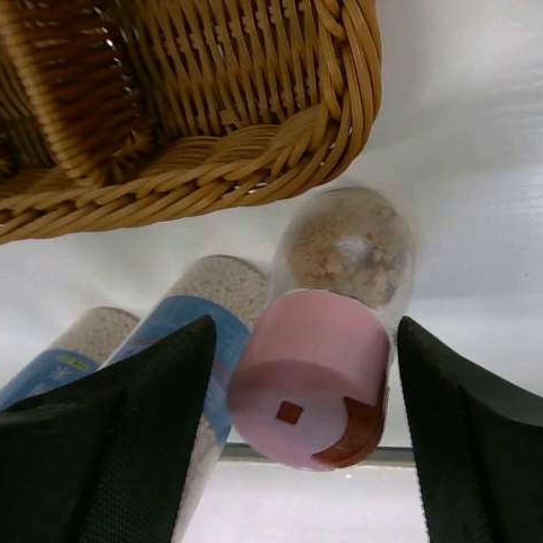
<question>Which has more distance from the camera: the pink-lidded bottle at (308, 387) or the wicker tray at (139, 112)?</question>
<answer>The wicker tray is deeper.</answer>
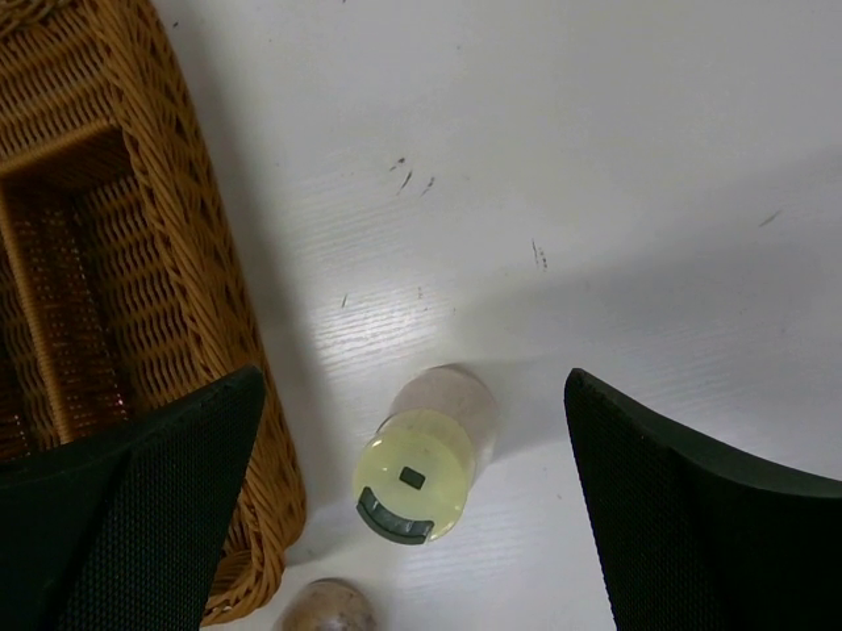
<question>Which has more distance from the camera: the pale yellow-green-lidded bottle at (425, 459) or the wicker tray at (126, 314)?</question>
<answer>The wicker tray is deeper.</answer>
